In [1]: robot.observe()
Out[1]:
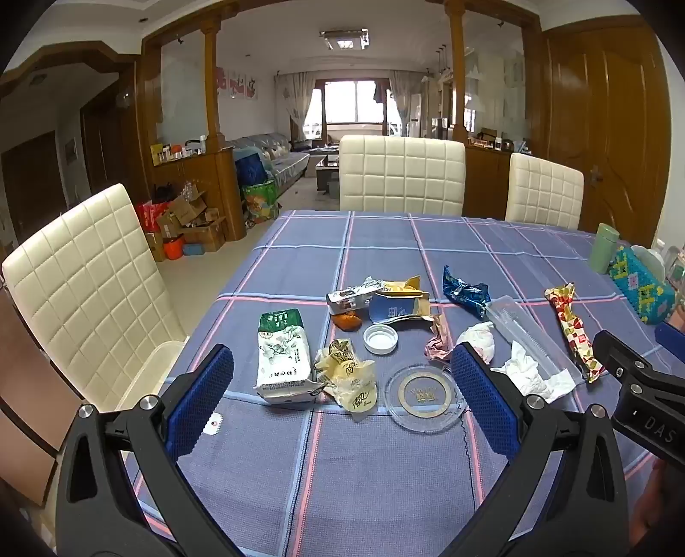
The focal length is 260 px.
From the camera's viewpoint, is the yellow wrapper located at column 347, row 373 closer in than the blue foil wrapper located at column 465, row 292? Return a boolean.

True

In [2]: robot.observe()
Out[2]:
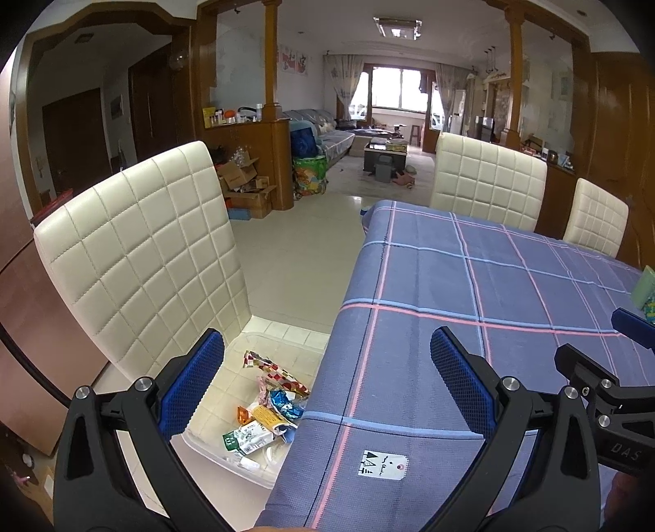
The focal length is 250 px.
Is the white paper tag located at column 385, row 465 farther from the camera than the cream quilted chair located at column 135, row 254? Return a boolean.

False

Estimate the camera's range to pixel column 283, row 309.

About 1.387 m.

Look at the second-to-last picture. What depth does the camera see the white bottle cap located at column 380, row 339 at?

About 0.289 m.

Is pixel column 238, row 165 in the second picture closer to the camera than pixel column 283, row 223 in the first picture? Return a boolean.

False

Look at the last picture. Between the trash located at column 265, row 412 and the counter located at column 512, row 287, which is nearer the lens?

The counter.

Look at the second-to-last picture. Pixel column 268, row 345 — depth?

About 0.247 m.

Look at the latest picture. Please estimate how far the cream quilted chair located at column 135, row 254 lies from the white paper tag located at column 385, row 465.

About 0.450 m.

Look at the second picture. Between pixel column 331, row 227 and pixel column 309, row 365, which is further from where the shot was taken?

Pixel column 331, row 227.

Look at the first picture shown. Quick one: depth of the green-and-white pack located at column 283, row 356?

About 0.235 m.

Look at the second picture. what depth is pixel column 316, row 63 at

About 4.191 m.

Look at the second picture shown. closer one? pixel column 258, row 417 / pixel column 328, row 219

Pixel column 258, row 417.

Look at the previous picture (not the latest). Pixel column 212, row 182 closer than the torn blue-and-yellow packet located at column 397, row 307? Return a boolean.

False

